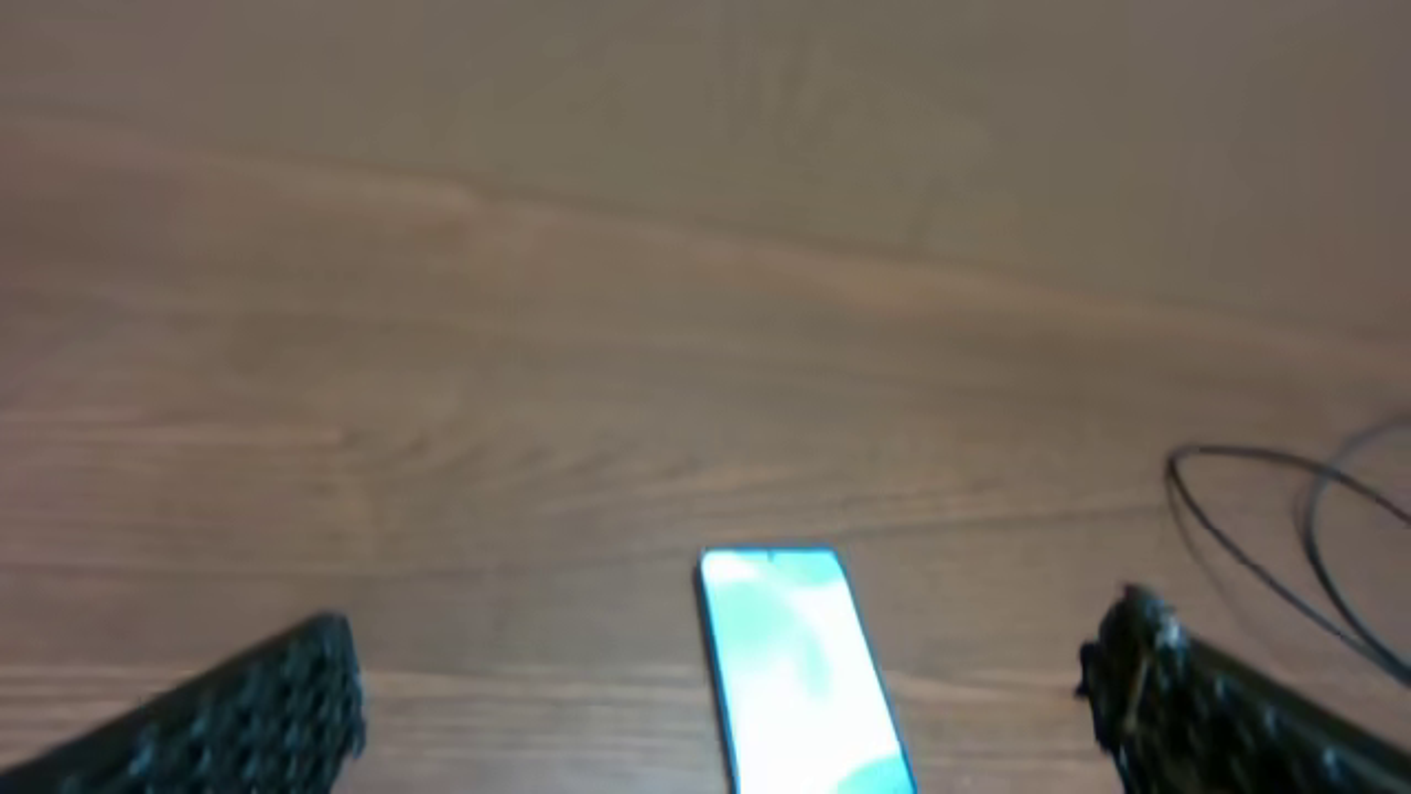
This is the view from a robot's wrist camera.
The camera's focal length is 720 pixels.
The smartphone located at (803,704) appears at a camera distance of 30.5 cm.
